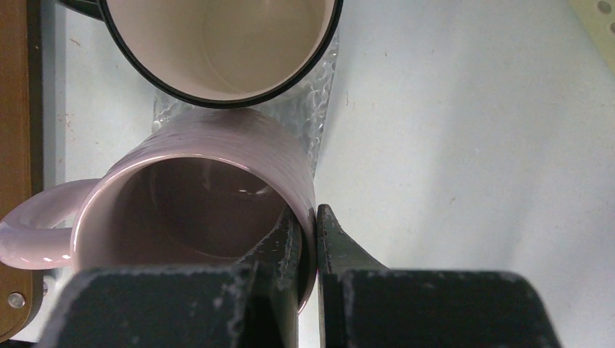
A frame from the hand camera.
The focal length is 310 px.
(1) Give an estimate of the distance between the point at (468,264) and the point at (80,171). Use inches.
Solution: 11.6 in
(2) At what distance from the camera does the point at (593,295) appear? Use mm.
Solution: 236 mm
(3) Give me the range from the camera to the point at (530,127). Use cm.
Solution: 21.1 cm
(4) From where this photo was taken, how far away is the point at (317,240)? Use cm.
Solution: 9.8 cm
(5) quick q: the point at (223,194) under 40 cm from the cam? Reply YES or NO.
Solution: YES
